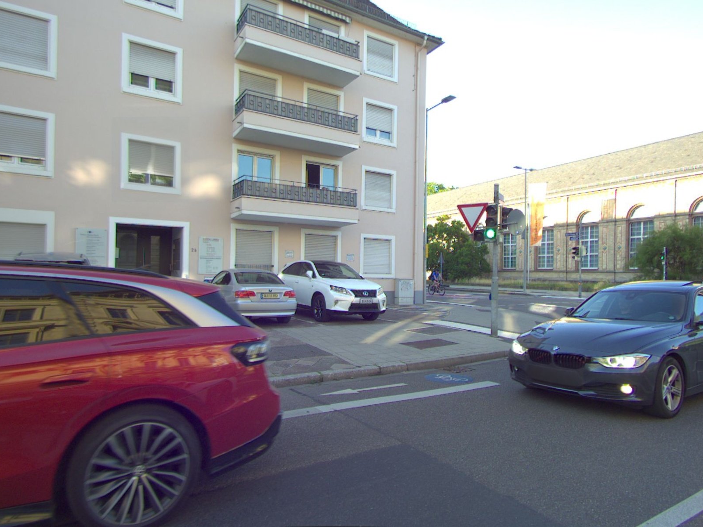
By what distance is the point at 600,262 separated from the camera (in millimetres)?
43436

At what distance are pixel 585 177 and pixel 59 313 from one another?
2044 inches

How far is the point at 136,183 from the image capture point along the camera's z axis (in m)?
13.1

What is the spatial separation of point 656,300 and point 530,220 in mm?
38999

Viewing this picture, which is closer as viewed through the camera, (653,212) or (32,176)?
(32,176)

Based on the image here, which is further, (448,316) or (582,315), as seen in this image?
(448,316)

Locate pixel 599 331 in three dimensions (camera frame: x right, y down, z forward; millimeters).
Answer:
(2987, 792, 5339)

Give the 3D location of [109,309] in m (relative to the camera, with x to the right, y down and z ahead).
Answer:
(-1.50, 0.27, 2.63)

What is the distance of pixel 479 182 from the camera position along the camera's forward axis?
65506 mm

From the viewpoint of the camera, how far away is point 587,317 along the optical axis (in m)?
5.99

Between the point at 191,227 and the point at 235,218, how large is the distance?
151 cm

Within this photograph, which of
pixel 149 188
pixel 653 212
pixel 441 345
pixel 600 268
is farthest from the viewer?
pixel 600 268

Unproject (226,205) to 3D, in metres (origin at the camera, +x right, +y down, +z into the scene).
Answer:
(-4.26, -1.91, 14.63)

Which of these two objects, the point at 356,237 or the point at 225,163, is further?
the point at 356,237

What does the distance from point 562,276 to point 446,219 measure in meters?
19.6

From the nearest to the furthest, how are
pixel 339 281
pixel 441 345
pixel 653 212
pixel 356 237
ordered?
pixel 441 345
pixel 339 281
pixel 356 237
pixel 653 212

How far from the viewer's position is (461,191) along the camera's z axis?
6649 centimetres

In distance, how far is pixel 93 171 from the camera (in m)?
12.4

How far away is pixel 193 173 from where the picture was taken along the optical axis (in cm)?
1401

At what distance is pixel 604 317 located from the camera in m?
5.91

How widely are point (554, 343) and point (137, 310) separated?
4759 millimetres

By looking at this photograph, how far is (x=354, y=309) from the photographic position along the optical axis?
11632 mm

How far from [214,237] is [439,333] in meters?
8.27
